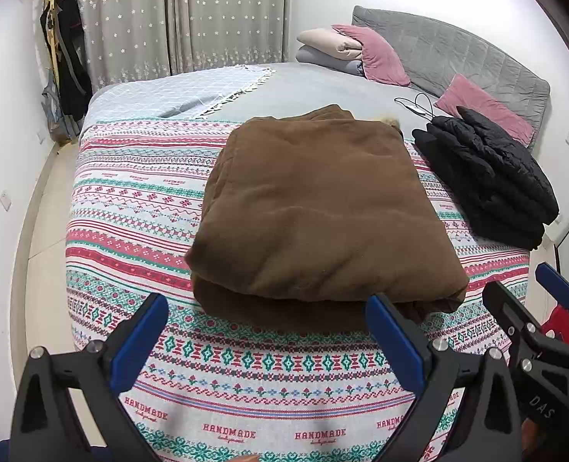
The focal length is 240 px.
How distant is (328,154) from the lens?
237 mm

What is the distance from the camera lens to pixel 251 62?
80.86 inches

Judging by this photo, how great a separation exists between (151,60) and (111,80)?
399 millimetres

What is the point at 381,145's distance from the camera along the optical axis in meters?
0.261

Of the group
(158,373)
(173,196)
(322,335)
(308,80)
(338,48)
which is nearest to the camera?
(158,373)

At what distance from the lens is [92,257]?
20.7 cm

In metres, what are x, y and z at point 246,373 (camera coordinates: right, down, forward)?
(-0.028, 0.114, 0.162)

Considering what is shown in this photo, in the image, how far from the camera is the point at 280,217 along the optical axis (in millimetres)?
171

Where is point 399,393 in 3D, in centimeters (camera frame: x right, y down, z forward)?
(10.0, 13.6, 14.6)

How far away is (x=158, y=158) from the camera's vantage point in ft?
1.229

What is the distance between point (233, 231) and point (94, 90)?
2.231 m

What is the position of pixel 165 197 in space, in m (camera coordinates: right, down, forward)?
(-0.165, -0.047, 0.298)

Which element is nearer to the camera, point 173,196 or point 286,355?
point 286,355

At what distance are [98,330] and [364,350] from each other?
0.809 ft

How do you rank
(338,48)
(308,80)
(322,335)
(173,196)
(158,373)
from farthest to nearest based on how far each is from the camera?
1. (338,48)
2. (308,80)
3. (173,196)
4. (322,335)
5. (158,373)

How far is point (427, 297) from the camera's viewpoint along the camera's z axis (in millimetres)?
154

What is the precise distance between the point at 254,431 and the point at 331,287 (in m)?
0.123

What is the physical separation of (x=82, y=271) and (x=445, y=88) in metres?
1.936

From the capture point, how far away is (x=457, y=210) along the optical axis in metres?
0.327

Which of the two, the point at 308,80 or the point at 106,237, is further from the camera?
the point at 308,80

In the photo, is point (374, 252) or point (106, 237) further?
point (106, 237)

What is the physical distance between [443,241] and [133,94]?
1159 mm

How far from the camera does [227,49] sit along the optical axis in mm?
1799
